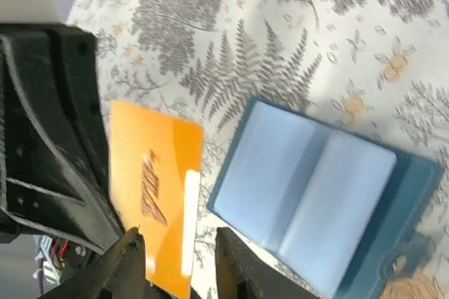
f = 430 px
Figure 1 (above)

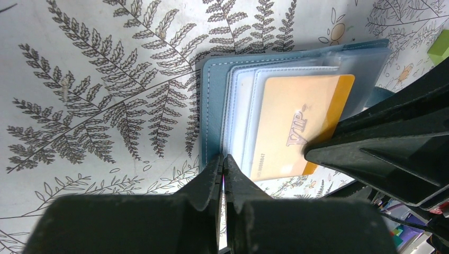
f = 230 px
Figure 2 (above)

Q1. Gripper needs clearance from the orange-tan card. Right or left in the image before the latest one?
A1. right

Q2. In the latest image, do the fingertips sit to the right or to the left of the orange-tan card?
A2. left

